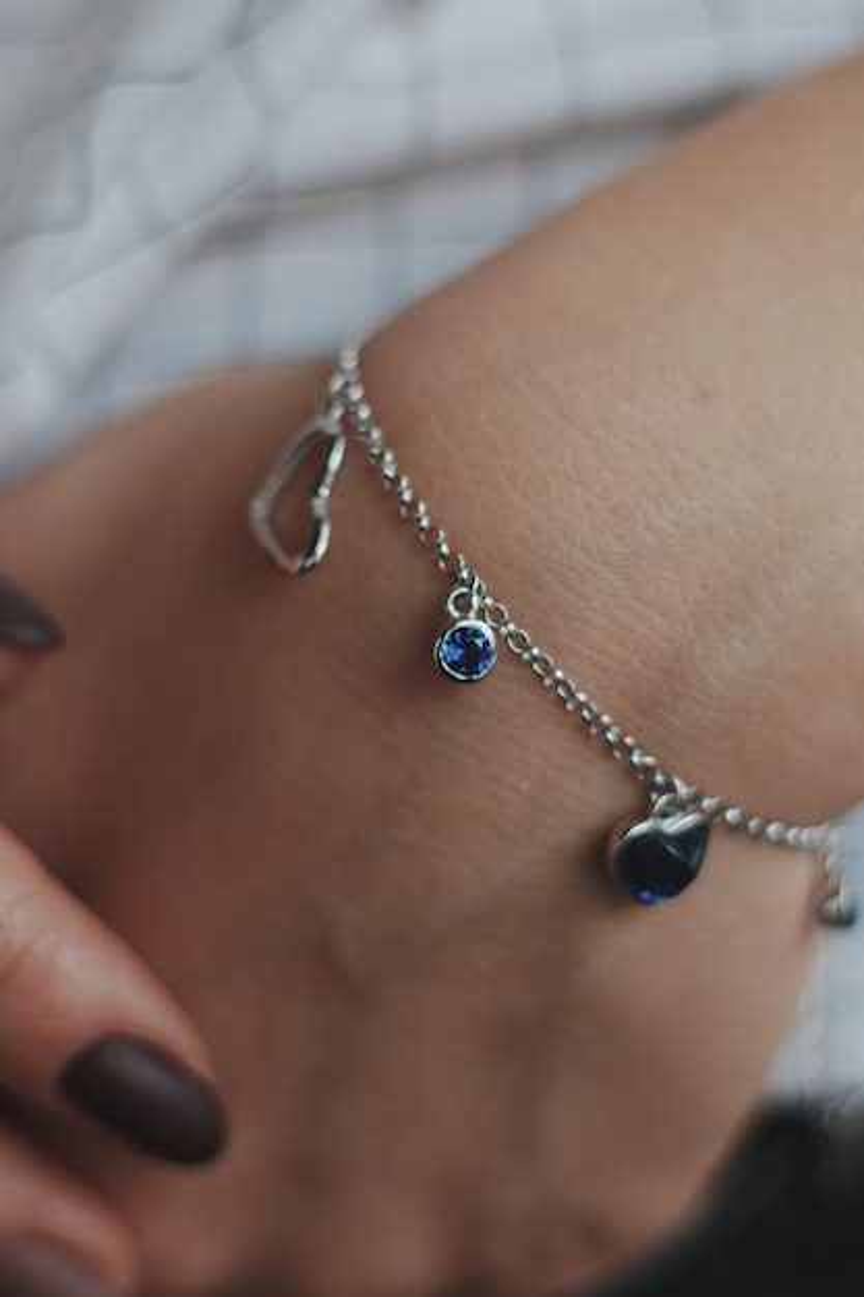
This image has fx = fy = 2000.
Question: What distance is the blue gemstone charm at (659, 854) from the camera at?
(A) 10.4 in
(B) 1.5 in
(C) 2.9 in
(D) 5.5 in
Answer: D

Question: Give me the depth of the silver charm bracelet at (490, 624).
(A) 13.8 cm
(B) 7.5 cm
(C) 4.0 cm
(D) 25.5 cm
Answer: A

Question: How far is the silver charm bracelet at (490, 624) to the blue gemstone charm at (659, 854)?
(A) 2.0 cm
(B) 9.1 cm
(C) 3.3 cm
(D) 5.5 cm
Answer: A

